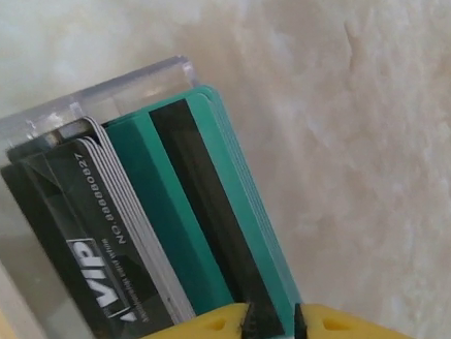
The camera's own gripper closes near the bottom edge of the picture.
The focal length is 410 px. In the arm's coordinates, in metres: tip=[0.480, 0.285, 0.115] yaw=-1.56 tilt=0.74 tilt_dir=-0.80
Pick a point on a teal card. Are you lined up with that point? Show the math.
Teal card: at (183, 217)
Going straight down, the gripper lands at: (196, 283)
Error right in the image ≈ -0.005 m
Error up in the image ≈ 0.022 m
Image right, in the arm's axes = (cos(yaw), sin(yaw)) = (cos(-1.56), sin(-1.56)) = (0.011, -1.000)
Image up, in the arm's axes = (-sin(yaw), cos(yaw)) = (1.000, 0.011)
Move = error right × image right + error up × image up = -0.005 × (0.011, -1.000) + 0.022 × (1.000, 0.011) = (0.022, 0.005) m
Target = tip + move = (0.480, 0.285) + (0.022, 0.005) = (0.502, 0.290) m
Distance to move = √(0.022² + 0.005²) = 0.023 m
Lined up (within 0.02 m)? 0.023 ≥ 0.02, so no
